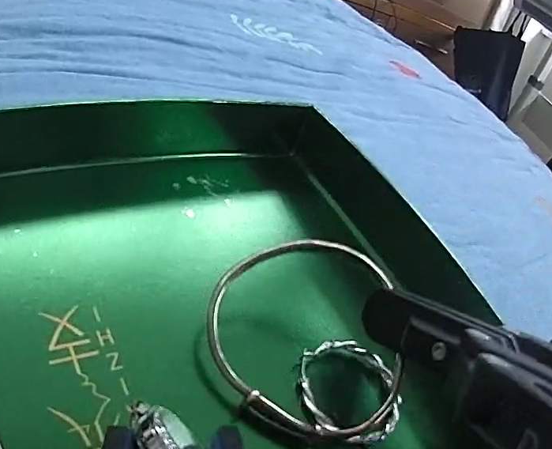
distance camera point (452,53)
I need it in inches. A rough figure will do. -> approximately 68 in
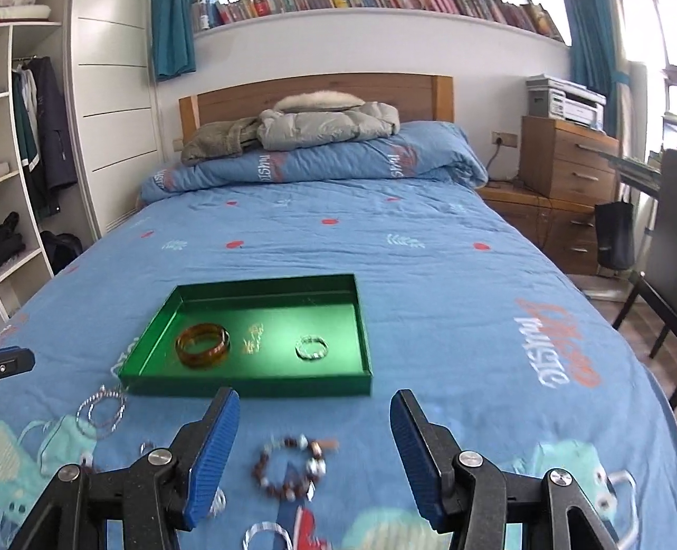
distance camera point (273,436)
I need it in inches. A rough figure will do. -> approximately 11 in
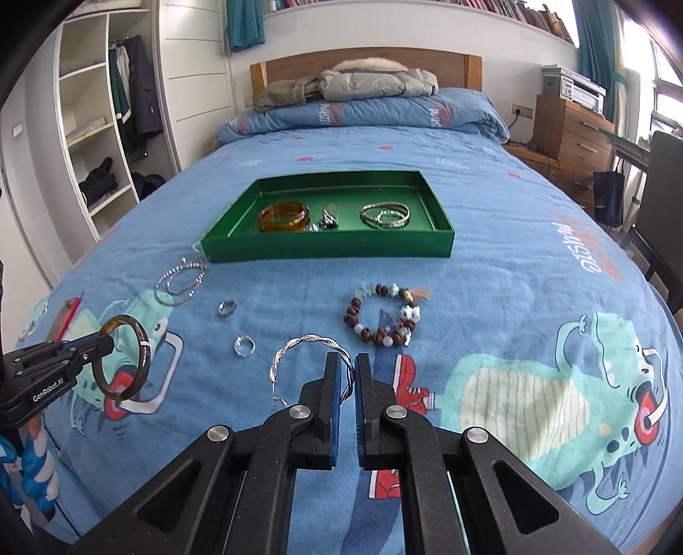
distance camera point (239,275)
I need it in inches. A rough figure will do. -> approximately 11 in
